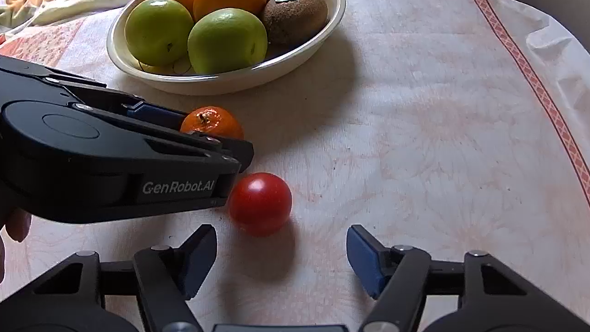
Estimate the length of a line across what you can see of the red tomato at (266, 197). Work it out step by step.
Actual size ≈ 3.2 cm
Opposite edges: (239, 227), (283, 180)
Size in the image = √((283 - 239)² + (227 - 180)²) = 64 px
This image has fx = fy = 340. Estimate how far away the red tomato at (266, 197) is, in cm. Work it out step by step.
Distance from the camera = focal length · actual size / size in the image = 340 · 3.2 / 64 = 17.0 cm
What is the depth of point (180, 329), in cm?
5.8
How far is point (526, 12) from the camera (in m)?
0.272
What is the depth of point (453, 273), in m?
0.081
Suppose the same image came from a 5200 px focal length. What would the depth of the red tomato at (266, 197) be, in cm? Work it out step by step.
Distance from the camera = focal length · actual size / size in the image = 5200 · 3.2 / 64 = 260.0 cm
